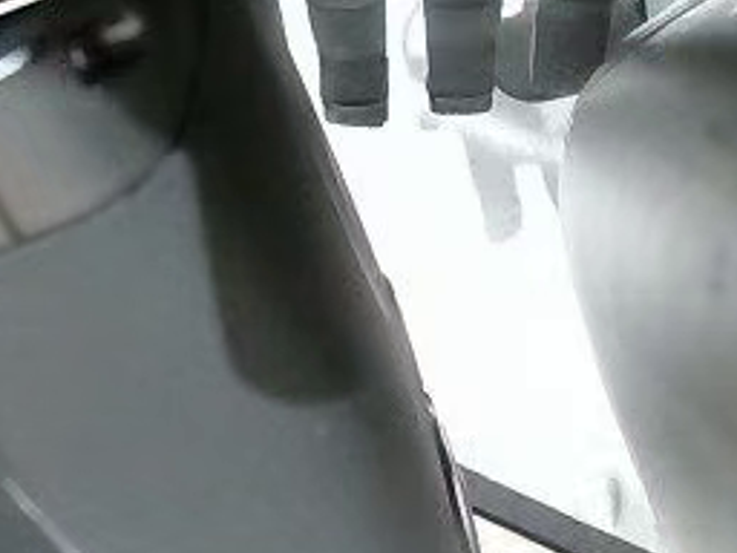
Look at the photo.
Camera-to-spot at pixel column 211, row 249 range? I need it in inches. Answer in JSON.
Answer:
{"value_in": 2.4}
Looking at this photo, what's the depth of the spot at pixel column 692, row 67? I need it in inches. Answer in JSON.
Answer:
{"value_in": 4.8}
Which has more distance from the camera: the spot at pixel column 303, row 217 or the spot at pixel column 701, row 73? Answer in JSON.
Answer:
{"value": "spot at pixel column 701, row 73"}
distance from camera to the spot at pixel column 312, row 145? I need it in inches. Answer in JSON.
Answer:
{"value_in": 2.6}
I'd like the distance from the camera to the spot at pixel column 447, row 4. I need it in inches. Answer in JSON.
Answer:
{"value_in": 6.0}
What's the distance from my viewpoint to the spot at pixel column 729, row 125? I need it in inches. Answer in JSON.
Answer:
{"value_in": 4.3}
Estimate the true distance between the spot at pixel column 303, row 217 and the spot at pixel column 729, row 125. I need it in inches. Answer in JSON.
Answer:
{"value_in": 2.7}
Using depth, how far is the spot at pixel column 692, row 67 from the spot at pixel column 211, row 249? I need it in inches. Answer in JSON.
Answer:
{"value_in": 3.5}
